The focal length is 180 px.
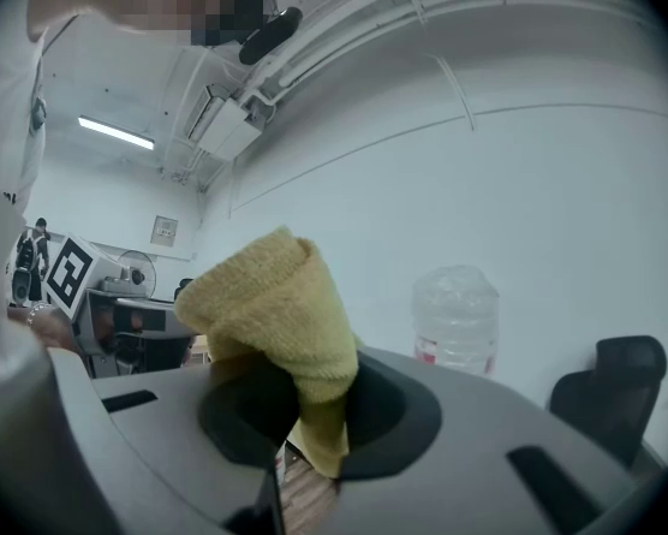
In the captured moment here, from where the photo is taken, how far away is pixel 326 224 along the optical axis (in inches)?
41.26

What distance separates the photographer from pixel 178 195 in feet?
8.734

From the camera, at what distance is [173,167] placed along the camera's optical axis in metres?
2.218

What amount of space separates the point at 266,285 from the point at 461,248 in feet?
2.472

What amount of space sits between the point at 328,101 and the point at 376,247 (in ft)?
4.437

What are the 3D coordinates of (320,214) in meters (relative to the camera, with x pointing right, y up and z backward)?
(-0.084, 0.325, -1.087)

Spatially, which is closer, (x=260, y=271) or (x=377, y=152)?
(x=260, y=271)

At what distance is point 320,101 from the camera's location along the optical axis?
1248 mm

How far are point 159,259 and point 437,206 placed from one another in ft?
13.574

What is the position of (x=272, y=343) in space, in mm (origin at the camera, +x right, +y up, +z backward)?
(-26, -33, -73)

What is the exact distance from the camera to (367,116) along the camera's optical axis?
940 millimetres

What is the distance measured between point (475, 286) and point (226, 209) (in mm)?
2632

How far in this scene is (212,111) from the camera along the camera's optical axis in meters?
1.186

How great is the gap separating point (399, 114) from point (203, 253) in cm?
320.1

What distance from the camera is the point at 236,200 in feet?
6.494

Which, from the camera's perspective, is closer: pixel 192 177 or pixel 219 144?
pixel 219 144

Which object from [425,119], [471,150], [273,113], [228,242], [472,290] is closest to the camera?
[472,290]

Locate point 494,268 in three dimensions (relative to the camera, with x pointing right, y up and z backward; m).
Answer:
(0.575, -0.012, -0.538)

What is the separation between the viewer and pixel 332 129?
1114 mm

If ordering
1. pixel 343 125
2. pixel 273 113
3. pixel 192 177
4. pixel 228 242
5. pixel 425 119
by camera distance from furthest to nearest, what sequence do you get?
pixel 192 177 > pixel 228 242 > pixel 273 113 > pixel 343 125 > pixel 425 119

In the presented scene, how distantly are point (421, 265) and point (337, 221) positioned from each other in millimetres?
511

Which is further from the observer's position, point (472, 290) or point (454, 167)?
point (454, 167)

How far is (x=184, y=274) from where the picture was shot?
9.732ft
